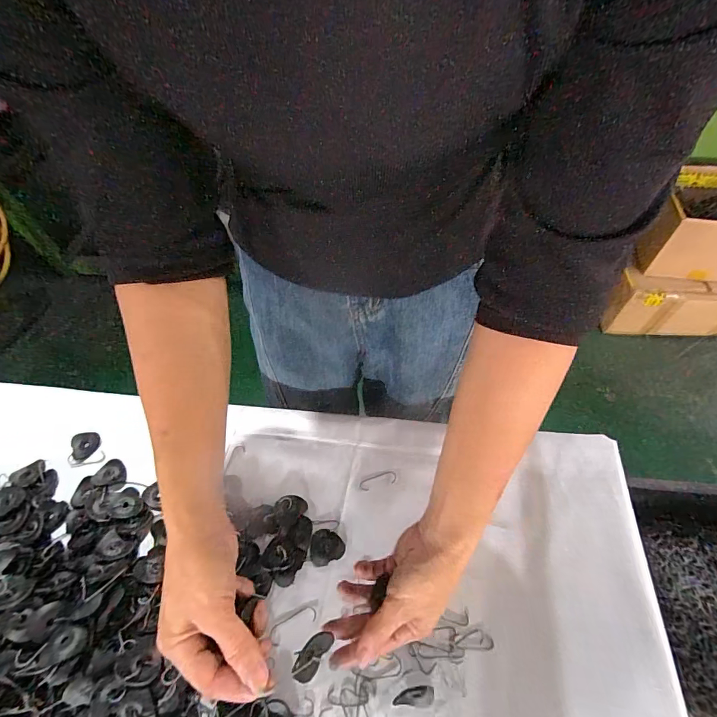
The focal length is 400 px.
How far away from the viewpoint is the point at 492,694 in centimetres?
34.8

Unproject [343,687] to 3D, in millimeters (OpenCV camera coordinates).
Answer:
(-14, 294, 355)

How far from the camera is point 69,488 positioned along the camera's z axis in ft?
1.548

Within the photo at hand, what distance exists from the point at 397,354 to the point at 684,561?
0.473m

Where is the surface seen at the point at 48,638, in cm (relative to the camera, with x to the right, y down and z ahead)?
(-28.1, 25.5, 36.0)

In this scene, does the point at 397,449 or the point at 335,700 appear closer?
the point at 335,700

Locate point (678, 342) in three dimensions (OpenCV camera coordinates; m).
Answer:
(1.022, -0.050, 1.267)

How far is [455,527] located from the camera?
11.84 inches

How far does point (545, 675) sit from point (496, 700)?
5.0 cm

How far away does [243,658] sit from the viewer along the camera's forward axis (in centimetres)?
26.0

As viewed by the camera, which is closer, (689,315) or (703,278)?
(703,278)

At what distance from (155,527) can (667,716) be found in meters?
0.508

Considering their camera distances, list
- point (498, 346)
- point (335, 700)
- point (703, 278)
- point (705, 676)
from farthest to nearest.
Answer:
point (703, 278) > point (705, 676) > point (335, 700) > point (498, 346)

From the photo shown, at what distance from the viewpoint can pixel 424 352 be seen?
1.455ft

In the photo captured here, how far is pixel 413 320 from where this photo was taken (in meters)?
0.405

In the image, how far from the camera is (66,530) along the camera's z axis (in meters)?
0.437

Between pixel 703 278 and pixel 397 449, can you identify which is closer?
pixel 397 449

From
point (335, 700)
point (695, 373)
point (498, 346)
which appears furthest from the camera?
point (695, 373)

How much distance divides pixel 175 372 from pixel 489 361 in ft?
0.778

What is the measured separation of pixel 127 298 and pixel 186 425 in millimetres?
105

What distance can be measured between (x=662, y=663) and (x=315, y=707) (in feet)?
1.019

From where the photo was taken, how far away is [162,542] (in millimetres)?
433

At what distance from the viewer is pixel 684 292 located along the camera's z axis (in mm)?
1147
